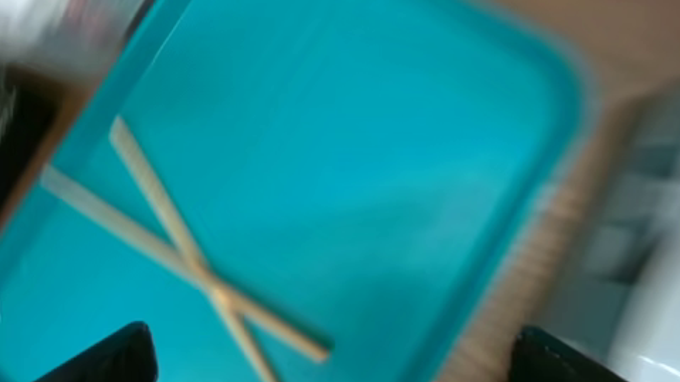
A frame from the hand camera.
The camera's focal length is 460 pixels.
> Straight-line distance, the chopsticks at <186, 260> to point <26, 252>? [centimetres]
12.4 centimetres
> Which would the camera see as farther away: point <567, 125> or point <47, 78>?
point <47, 78>
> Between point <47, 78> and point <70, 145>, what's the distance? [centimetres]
6.2 centimetres
